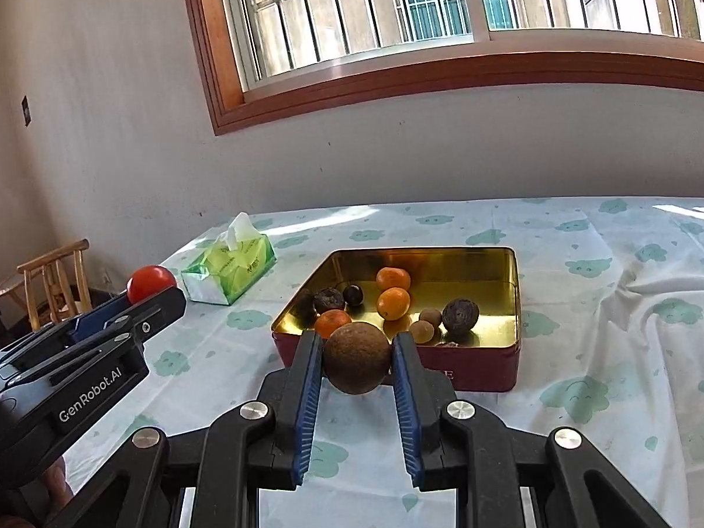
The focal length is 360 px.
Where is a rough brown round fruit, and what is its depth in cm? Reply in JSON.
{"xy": [356, 352], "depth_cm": 11.4}
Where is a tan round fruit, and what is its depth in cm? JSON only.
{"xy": [424, 328], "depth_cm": 34.9}
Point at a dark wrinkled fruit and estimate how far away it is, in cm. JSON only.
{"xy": [461, 316], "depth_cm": 34.7}
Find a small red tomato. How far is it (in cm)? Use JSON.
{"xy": [152, 278], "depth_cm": 18.0}
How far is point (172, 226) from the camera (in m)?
1.27
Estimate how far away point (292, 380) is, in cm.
9.2
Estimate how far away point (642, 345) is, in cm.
25.8
